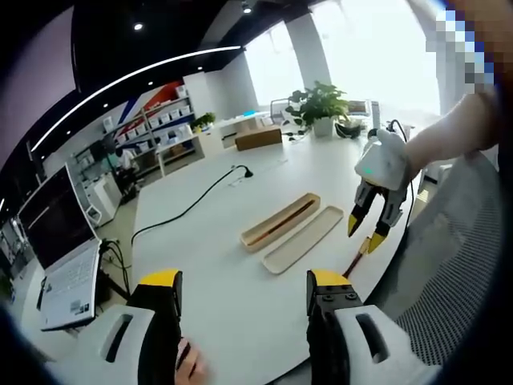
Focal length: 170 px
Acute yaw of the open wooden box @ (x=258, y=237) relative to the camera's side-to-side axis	33°
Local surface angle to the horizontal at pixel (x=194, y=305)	0°
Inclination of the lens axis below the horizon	30°
